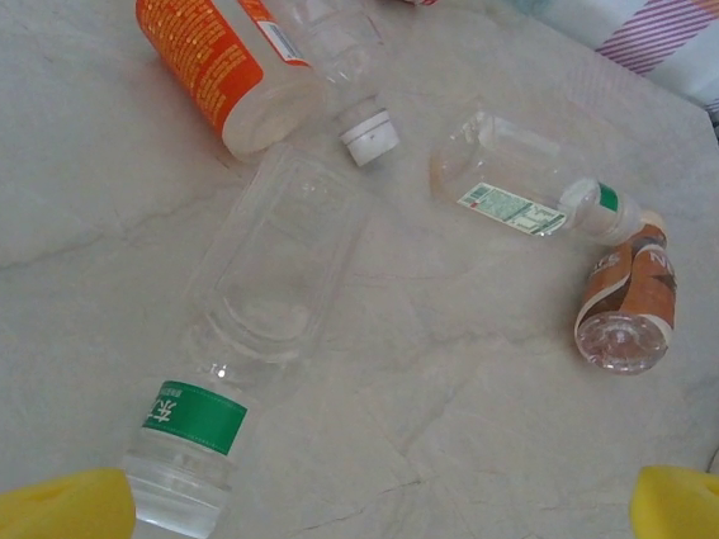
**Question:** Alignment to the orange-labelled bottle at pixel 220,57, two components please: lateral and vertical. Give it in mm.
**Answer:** Left by 71 mm, up by 75 mm.

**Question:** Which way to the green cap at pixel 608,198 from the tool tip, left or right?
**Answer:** Right.

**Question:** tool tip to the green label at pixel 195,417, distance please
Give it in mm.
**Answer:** ~108 mm.

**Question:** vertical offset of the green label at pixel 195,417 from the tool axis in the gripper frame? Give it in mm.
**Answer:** Down by 42 mm.

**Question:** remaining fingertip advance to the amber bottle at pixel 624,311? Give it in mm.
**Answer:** ~208 mm.

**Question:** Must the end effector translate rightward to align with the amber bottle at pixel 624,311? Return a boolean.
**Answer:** True

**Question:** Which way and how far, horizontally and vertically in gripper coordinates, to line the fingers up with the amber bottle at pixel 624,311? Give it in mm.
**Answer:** Right by 154 mm, down by 66 mm.

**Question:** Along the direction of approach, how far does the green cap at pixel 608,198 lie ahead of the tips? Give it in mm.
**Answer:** ~285 mm.

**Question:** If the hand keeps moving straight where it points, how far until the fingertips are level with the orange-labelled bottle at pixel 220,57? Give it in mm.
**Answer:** ~182 mm.

